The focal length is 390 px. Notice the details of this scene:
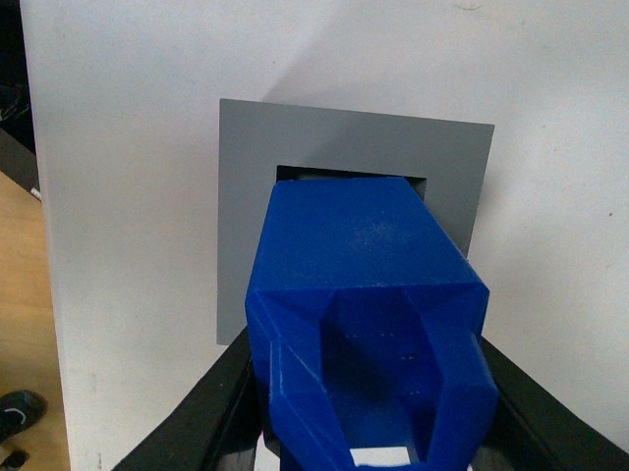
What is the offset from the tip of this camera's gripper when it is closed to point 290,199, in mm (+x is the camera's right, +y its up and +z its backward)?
(-15, 34, -13)

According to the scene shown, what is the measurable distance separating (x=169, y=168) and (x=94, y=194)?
0.149 feet

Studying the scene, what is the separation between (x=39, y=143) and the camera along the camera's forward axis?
209mm

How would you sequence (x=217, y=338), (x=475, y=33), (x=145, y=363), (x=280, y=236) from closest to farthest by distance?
1. (x=280, y=236)
2. (x=217, y=338)
3. (x=475, y=33)
4. (x=145, y=363)

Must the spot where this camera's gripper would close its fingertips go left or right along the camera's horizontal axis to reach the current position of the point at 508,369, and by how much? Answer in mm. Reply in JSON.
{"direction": "right", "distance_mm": 30}

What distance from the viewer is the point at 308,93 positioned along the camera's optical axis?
0.666ft

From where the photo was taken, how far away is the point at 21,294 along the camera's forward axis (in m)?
1.06

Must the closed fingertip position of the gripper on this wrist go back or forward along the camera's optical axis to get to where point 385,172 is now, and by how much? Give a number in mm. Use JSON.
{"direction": "forward", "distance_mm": 32}

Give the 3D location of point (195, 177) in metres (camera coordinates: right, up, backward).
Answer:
(-0.066, 0.035, -0.214)

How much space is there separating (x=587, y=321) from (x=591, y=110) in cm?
12.8

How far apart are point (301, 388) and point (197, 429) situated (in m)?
0.02

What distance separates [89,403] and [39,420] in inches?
48.94

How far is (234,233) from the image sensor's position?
0.460 ft

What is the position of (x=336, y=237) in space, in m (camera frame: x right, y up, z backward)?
(0.005, 0.001, -0.088)

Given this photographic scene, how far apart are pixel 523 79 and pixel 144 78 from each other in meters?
0.20

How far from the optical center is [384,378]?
0.247 ft

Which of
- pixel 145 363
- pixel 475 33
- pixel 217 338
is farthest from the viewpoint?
pixel 145 363

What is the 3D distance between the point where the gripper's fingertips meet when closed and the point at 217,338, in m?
0.07

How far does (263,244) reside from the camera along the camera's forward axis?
0.09m

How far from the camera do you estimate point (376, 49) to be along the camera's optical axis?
198mm

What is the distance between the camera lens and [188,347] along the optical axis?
0.24 metres

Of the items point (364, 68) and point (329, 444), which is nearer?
point (329, 444)

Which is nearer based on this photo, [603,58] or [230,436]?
[230,436]

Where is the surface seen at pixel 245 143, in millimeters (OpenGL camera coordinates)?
(-23, 32, -130)

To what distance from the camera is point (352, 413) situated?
0.08m

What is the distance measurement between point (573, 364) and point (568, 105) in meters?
0.16
